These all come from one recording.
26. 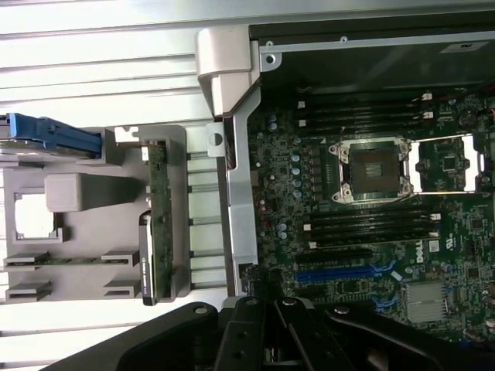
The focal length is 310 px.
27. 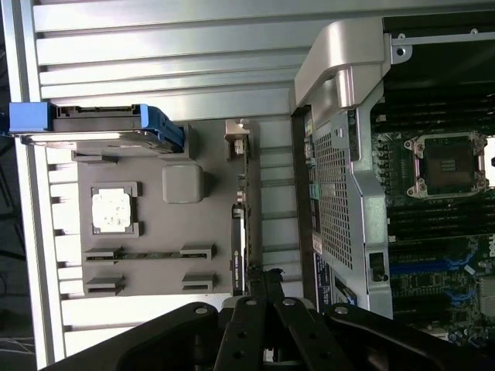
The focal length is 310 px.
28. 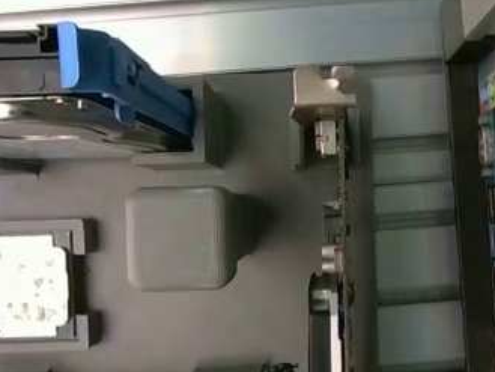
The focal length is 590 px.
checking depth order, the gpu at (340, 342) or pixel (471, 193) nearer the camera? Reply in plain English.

Of the gpu at (340, 342) and pixel (471, 193), the camera is closer to the gpu at (340, 342).

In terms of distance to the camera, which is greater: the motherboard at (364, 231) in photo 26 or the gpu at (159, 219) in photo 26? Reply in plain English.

Checking the motherboard at (364, 231) in photo 26 against the gpu at (159, 219) in photo 26, the farther from the camera turns out to be the motherboard.

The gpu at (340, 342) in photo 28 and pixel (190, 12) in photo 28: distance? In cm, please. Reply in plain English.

The gpu at (340, 342) in photo 28 and pixel (190, 12) in photo 28 sit about 18.8 cm from each other.

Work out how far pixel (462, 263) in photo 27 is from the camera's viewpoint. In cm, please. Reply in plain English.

The estimated depth of pixel (462, 263) in photo 27 from the camera is 35.3 cm.

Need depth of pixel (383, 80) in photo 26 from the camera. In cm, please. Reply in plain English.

The range from the camera to pixel (383, 80) in photo 26 is 31.9 cm.

